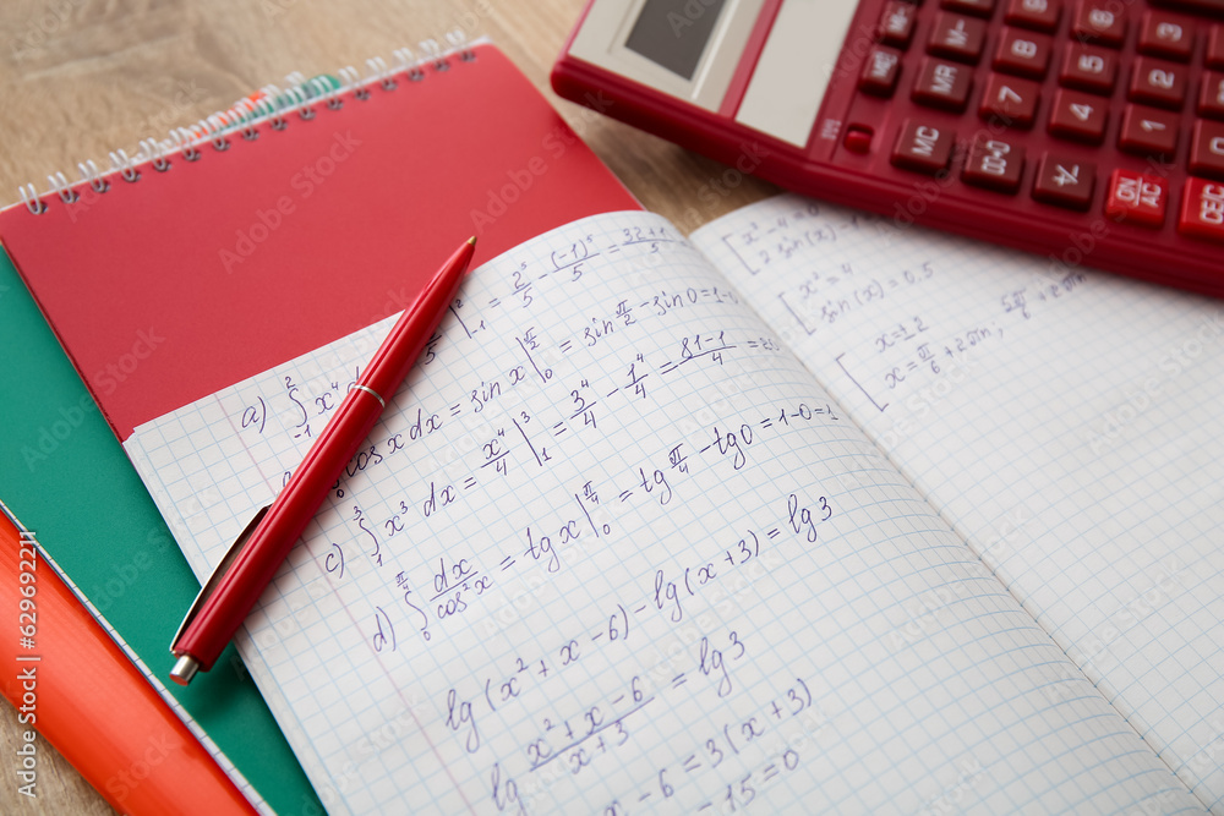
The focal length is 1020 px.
Question: From the image, estimate how long the spiral binding at [252, 118] really is. Report lengths in cm.
Answer: Approx. 13.6 cm

Question: How wide is the spiral binding at [252, 118], so I know how far to open the claw (cm)?
Answer: Approx. 1.2 cm

Question: Which is closer to the camera if you compare the spiral binding at [252, 118] and the pen clip?
Answer: The pen clip

Question: how far away is the red pen from the camera in this shot
Report lengths in cm.
Answer: Approx. 23.3 cm

Question: Check the length of the red pen. Report lengths in cm.
Answer: Approx. 12.0 cm

Question: how long is the thing, the pen clip
Report lengths in cm.
Answer: Approx. 4.0 cm

